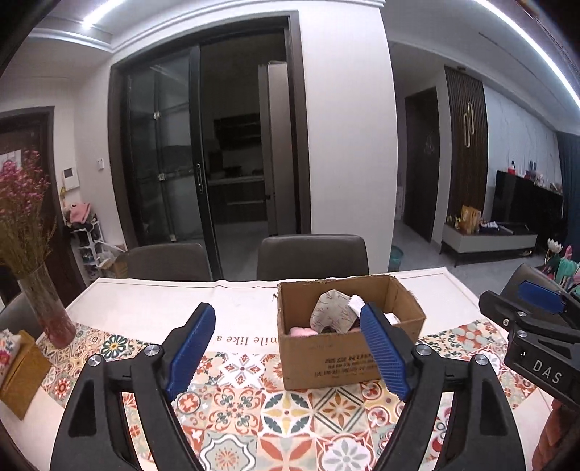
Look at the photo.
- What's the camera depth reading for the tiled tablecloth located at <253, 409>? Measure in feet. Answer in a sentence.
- It's roughly 1.0 ft from the lens.
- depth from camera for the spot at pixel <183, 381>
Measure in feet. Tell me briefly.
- 0.2 ft or so.
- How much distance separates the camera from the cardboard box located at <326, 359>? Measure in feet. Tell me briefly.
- Somewhere near 1.0 ft.
